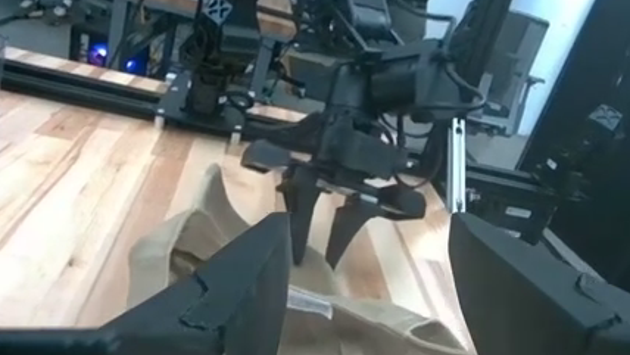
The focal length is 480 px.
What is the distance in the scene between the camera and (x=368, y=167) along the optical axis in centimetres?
41.4

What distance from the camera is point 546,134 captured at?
9.011 feet

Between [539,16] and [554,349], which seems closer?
[554,349]

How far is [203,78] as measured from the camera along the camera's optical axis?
2.161 feet

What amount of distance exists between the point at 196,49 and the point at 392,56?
317 millimetres

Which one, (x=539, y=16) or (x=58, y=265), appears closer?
(x=58, y=265)

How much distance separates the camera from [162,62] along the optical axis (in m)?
2.71

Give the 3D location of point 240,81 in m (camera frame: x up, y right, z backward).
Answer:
(0.141, -0.108, -0.695)

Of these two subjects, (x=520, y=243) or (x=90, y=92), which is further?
(x=90, y=92)

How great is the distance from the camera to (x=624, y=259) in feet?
7.18

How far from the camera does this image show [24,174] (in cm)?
47.9

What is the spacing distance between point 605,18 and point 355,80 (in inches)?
101.79

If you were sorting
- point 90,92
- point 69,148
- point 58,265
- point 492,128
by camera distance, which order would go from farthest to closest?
point 492,128
point 90,92
point 69,148
point 58,265

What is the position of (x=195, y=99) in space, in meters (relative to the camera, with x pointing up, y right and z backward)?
(0.111, -0.169, -0.674)

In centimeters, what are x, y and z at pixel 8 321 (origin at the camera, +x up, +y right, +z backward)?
(-9.5, -20.4, -32.5)

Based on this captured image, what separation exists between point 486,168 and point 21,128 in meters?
0.68

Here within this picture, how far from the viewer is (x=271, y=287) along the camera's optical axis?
85 millimetres

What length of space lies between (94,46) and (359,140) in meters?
2.38

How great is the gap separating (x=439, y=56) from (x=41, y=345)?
0.42m

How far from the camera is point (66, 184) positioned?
0.48 meters

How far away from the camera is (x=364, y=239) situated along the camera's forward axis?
54.0cm

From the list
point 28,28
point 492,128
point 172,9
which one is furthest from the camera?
point 28,28

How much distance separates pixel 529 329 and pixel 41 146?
573mm
